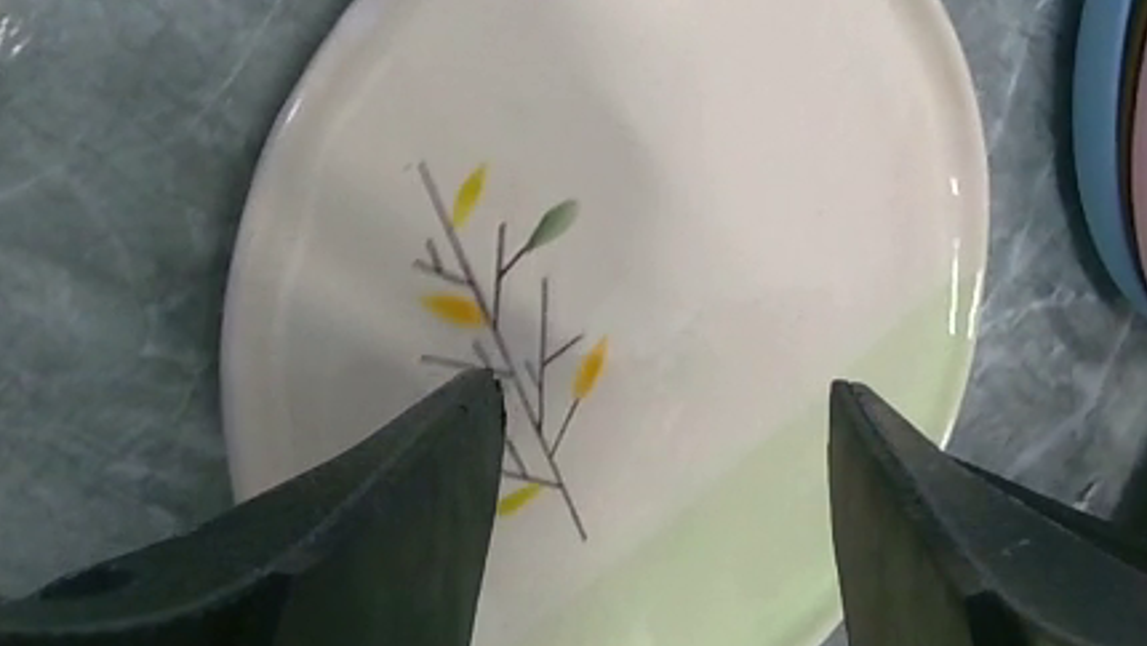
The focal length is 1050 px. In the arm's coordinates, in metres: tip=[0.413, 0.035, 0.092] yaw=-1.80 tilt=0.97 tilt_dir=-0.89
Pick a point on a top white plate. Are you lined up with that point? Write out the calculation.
Top white plate: at (636, 148)
Where the gripper would land, going straight down: (417, 313)
Error right in the image: about 0.049 m
Error up in the image: about 0.032 m
Image right, in the arm's axes = (cos(yaw), sin(yaw)) = (cos(-1.80), sin(-1.80)) = (-0.227, -0.974)
Image up, in the arm's axes = (-sin(yaw), cos(yaw)) = (0.974, -0.227)
Move = error right * image right + error up * image up = 0.049 * (-0.227, -0.974) + 0.032 * (0.974, -0.227) = (0.020, -0.055) m
Goal = tip + move = (0.413, 0.035) + (0.020, -0.055) = (0.433, -0.020) m
Distance to move = sqrt(0.020^2 + (-0.055)^2) = 0.059 m
Lined up (within 0.02 m)? 0.059 >= 0.02, so no
